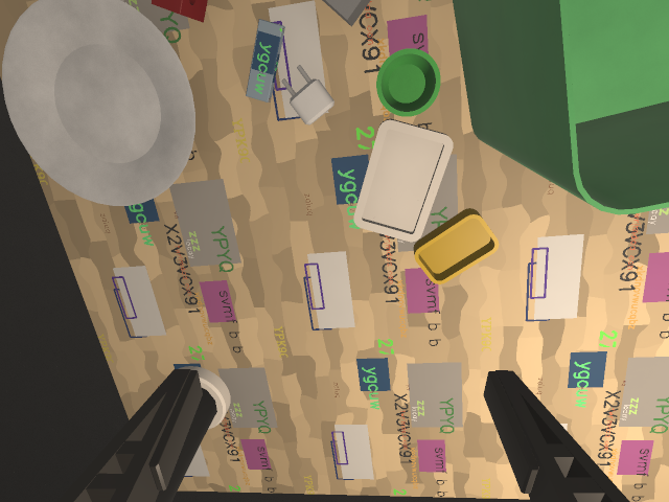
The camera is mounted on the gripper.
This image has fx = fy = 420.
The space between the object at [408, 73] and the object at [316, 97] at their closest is 1.7 inches.
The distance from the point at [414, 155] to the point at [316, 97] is 4.2 inches.
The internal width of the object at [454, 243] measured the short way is 1.6 inches.
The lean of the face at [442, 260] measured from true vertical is 90 degrees.
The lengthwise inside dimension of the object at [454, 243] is 2.7 inches.
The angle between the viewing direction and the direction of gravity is 22 degrees.
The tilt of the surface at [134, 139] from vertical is 90 degrees.
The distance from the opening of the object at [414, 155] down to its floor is 0.3 inches.
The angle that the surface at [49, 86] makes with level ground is 20 degrees.
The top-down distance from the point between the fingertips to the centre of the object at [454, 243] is 4.4 inches.
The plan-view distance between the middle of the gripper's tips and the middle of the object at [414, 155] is 1.0 inches.
